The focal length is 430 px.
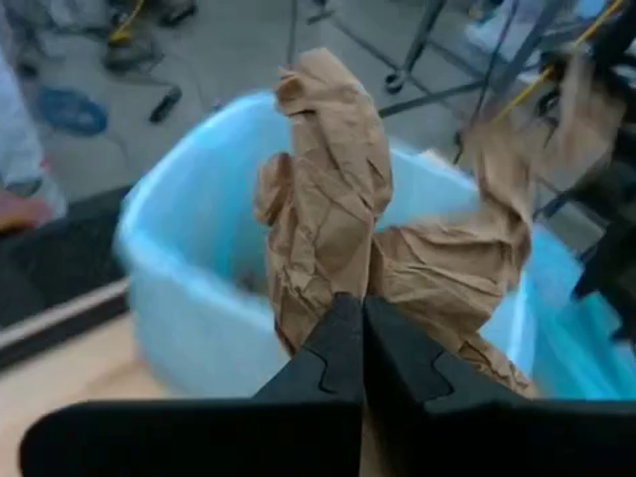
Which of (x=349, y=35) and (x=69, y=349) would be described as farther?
(x=349, y=35)

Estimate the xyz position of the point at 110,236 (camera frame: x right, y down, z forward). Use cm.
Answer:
(-41.1, -0.4, 85.3)

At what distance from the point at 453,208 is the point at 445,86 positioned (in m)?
2.86

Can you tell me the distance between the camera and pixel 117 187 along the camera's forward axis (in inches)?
68.36

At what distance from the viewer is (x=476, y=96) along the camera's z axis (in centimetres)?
295.2

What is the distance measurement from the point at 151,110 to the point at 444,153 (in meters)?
1.56

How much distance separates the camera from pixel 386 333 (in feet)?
0.27

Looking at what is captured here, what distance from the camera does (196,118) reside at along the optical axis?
213.8cm

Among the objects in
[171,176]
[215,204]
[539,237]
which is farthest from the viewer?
[539,237]

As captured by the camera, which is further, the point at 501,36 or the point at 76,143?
the point at 501,36

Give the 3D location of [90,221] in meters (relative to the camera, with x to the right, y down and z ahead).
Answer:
(-0.456, -0.033, 0.864)

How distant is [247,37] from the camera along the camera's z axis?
2.77m

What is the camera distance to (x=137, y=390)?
0.44 meters

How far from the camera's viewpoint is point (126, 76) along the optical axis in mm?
2223

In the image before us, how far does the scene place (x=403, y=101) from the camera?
2.67 metres

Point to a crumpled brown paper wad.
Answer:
(334, 199)

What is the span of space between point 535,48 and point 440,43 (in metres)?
0.57

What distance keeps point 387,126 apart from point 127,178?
1.42 meters
